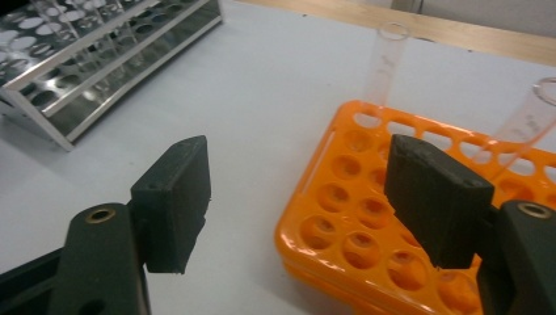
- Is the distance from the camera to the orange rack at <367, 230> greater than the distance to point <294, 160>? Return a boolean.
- false
